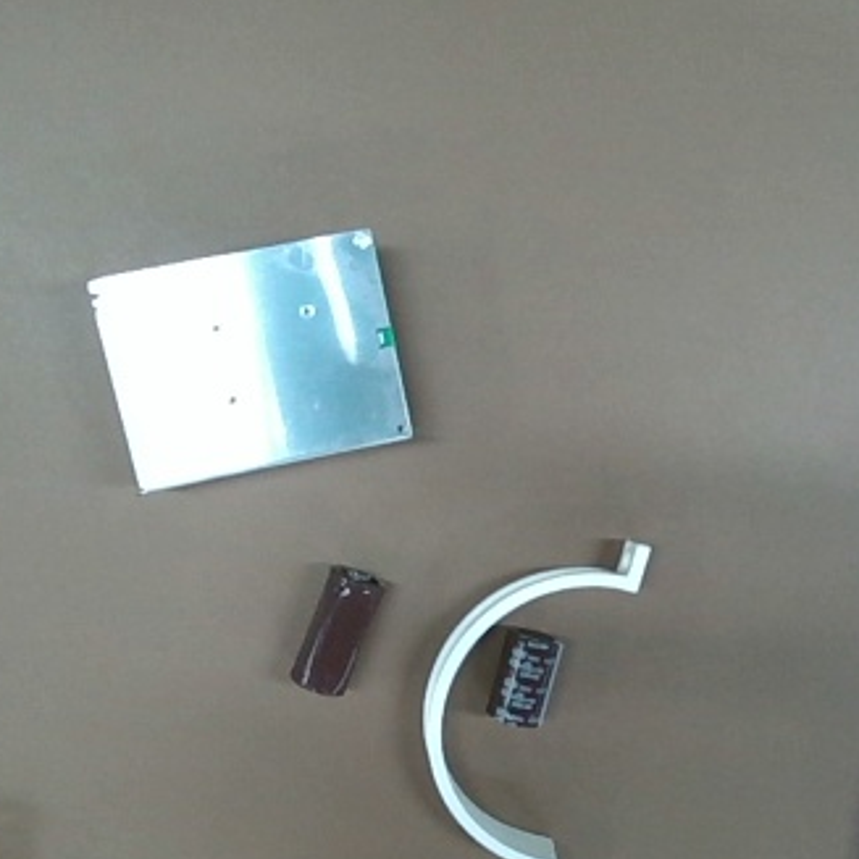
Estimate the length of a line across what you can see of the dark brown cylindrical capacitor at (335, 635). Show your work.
True size ≈ 6.5 cm
Edge pixels: (313, 692), (360, 572)
Size in pixels = √((360 − 313)² + (692 − 572)²) = 129 px
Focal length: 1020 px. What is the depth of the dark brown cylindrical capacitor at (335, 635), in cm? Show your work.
Depth = focal length × true size / size in pixels = 1020 × 6.5 / 129 = 51.4 cm
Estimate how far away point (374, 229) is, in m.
0.506
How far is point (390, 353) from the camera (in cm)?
47.9
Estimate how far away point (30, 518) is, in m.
0.506
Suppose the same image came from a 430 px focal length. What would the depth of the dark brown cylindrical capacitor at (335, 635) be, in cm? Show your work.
Depth = focal length × true size / size in pixels = 430 × 6.5 / 129 = 21.7 cm
